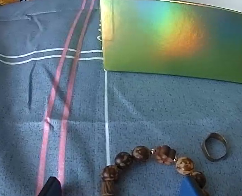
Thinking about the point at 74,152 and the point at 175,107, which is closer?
the point at 74,152

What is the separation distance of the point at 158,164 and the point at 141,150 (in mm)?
14

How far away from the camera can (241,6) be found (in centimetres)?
30.3

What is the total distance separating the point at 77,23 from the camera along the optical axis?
0.273 metres

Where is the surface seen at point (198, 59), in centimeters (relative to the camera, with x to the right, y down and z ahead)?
(6.7, -3.5, 17.6)

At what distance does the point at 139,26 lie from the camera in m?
0.160

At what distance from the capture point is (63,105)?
0.167 meters

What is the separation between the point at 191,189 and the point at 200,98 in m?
0.098

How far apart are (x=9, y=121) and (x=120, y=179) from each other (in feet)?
0.333

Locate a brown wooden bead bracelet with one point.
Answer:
[140, 153]

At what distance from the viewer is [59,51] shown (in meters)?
0.224

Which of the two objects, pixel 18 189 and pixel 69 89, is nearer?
pixel 18 189

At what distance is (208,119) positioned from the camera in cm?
15.7

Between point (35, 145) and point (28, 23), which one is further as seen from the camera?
point (28, 23)

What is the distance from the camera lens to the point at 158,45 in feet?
0.560

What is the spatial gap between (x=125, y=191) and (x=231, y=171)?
0.244 feet

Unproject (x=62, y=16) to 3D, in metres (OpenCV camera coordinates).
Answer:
(-0.087, -0.126, 0.296)

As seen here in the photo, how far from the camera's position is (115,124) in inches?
6.05
